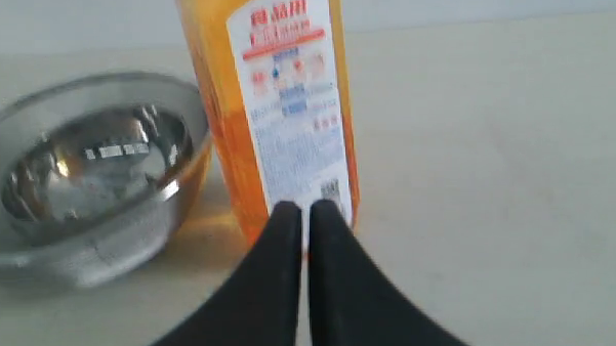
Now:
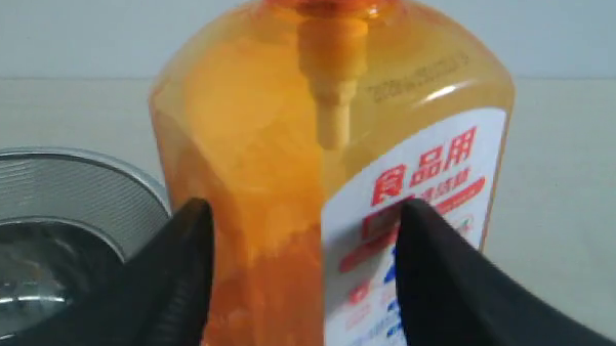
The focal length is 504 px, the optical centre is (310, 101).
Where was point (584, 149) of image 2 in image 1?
[497, 67]
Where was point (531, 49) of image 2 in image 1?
[471, 3]
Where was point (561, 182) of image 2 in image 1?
[473, 87]
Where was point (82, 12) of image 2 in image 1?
[136, 0]
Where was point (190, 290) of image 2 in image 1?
on the gripper
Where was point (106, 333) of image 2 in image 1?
on the gripper
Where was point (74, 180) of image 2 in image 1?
[144, 89]
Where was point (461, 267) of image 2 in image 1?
on the gripper
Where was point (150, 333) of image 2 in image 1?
on the gripper
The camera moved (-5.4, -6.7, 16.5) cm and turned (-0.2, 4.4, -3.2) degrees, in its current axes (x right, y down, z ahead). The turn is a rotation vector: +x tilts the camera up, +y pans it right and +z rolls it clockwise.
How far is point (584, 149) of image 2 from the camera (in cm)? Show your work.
In image 1: (497, 67)
Lens distortion: small
With the camera's turn undone = (497, 67) rotated by (0.2, -4.4, 3.2) degrees = (456, 75)
Parallax in x = 456 - 584 = -128 px
Pixels from centre = 456 - 310 = 146 px
Depth = (focal length · move right - pixels from centre · move ahead) / parallax = (504 · (-5.4) - 146 · 16.5) / (-128) = (-2721.6 - 2409) / (-128) = -5130.6 / (-128) = 40.1 cm
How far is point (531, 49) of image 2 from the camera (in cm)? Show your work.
In image 1: (471, 3)
Lens distortion: small
With the camera's turn undone = (471, 3) rotated by (0.2, -4.4, 3.2) degrees = (435, 11)
Parallax in x = 435 - 531 = -96 px
Pixels from centre = 435 - 310 = 125 px
Depth = (focal length · move right - pixels from centre · move ahead) / parallax = (504 · (-5.4) - 125 · 16.5) / (-96) = (-2721.6 - 2062.5) / (-96) = -4784.1 / (-96) = 49.8 cm
